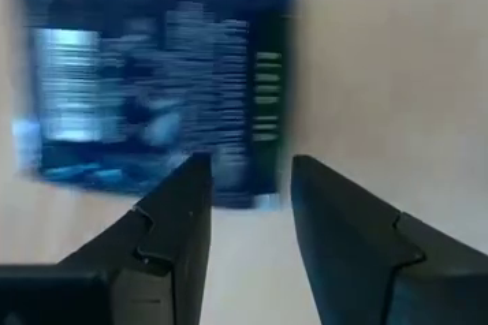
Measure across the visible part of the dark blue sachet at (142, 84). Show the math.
Real size ≈ 7.7 cm
Edge pixels: (26, 81), (290, 88)
Size in the image = √((290 - 26)² + (88 - 81)²) = 264 px
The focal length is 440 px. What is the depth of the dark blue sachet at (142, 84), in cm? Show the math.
Distance = focal length × real size / size in the image = 440 × 7.7 / 264 = 12.8 cm
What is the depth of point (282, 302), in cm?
14.0
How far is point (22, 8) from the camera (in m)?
0.13
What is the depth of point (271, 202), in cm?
13.0
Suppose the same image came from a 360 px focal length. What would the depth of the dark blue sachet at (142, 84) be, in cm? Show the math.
Distance = focal length × real size / size in the image = 360 × 7.7 / 264 = 10.5 cm
